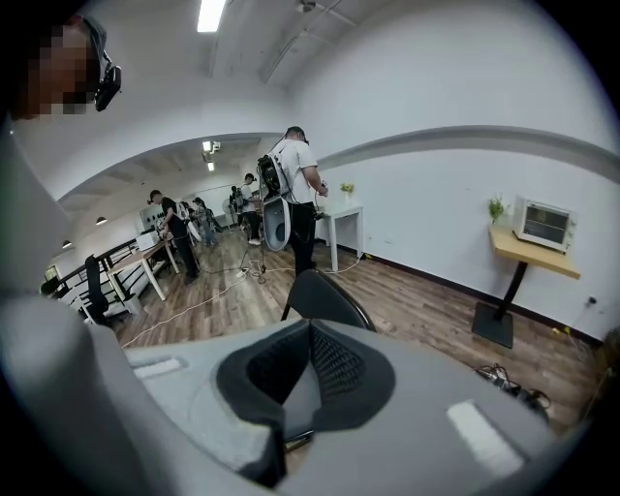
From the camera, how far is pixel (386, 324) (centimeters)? I'd estimate 103.3 cm.
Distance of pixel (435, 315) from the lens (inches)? Roughly 37.6 in from the viewpoint.
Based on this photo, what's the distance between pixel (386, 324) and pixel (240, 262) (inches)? 100.5 in
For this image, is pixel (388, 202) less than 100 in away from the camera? yes
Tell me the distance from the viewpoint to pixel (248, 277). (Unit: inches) 80.5 in or so.
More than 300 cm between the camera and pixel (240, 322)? no
